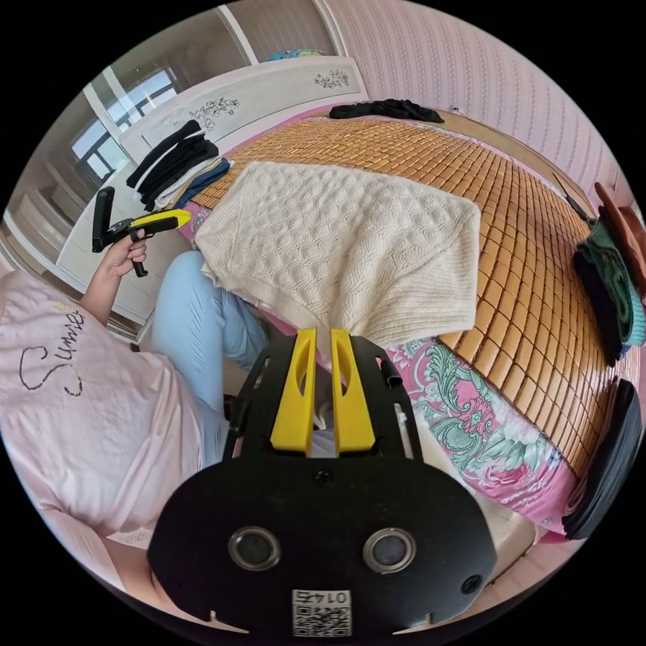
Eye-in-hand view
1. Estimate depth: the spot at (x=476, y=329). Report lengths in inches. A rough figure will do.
It's roughly 7 inches from the lens.
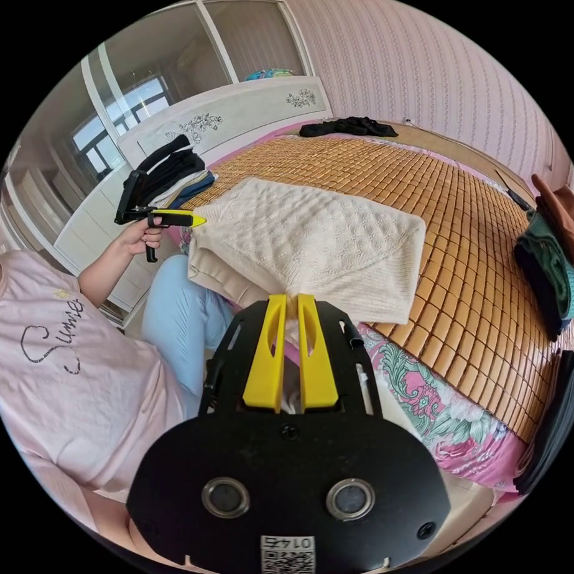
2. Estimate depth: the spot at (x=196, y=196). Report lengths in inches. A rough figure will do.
It's roughly 28 inches from the lens.
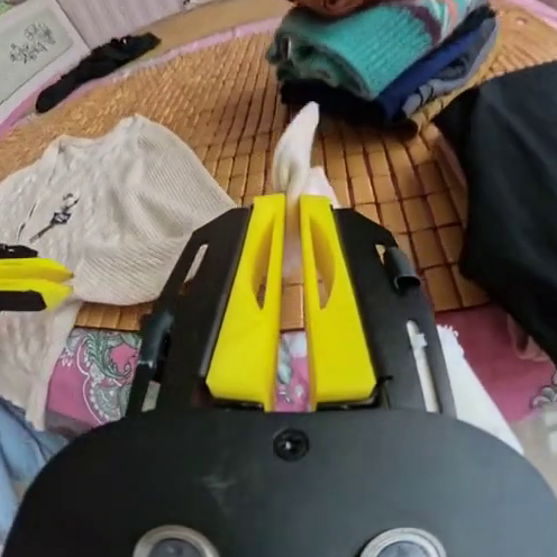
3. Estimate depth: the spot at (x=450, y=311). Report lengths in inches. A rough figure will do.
It's roughly 10 inches from the lens.
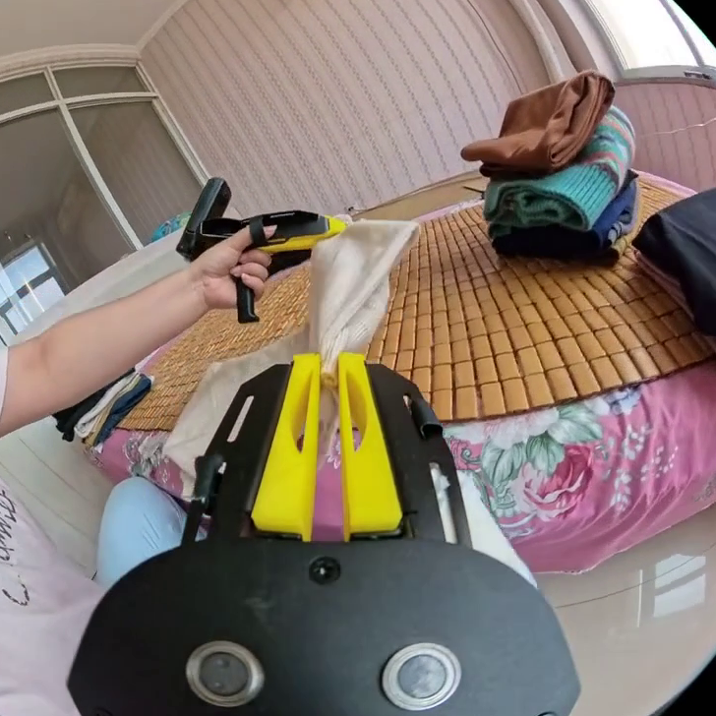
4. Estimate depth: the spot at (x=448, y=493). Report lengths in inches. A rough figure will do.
It's roughly 3 inches from the lens.
